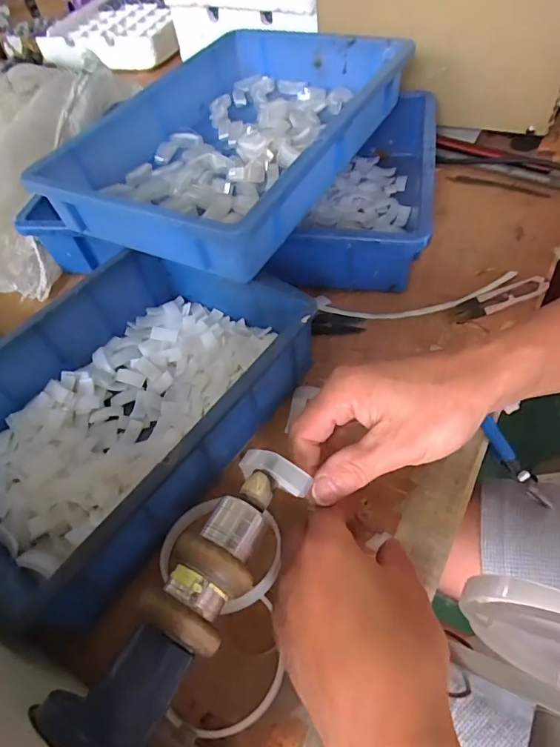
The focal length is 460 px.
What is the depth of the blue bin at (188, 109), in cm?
48.5
